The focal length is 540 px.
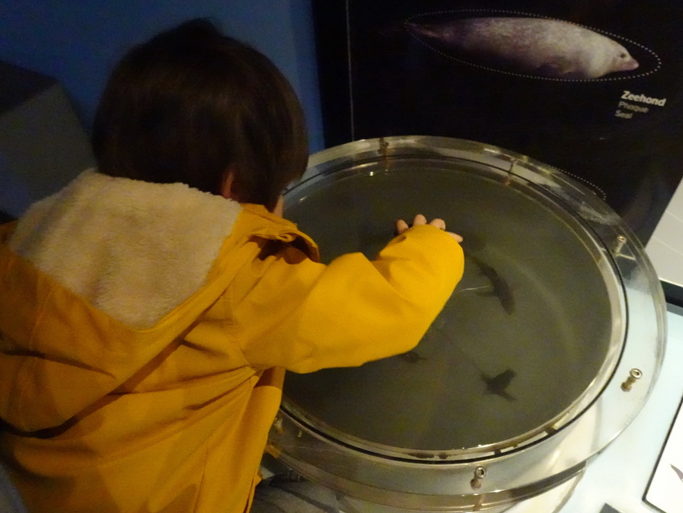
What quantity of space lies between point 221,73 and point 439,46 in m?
0.44

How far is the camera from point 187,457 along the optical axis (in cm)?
53

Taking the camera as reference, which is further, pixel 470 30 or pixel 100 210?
pixel 470 30

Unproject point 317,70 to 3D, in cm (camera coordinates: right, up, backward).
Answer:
(-5, 35, -102)

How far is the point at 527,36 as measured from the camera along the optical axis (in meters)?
0.74

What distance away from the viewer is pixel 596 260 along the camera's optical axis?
0.75m

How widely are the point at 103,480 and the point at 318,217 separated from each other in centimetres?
48

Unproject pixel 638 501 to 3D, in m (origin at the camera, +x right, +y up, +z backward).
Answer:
(0.39, -0.32, -0.71)

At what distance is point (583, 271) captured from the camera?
76 centimetres

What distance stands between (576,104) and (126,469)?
2.36ft

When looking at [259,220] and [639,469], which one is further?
[639,469]

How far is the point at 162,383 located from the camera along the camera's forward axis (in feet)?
1.60

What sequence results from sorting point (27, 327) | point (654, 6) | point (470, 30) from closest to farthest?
point (27, 327)
point (654, 6)
point (470, 30)

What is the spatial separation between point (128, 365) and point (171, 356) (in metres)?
0.06

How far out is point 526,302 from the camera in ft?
2.47

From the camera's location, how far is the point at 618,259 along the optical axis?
736 millimetres

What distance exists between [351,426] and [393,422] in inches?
2.0

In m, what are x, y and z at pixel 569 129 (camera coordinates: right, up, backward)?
(0.34, 0.19, -0.80)

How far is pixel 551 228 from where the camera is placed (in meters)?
0.81

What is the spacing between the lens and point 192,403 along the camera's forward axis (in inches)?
19.8

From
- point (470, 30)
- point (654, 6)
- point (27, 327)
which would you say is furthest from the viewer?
point (470, 30)

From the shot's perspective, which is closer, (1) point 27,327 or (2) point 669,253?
(1) point 27,327

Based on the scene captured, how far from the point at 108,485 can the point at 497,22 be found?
0.73 m
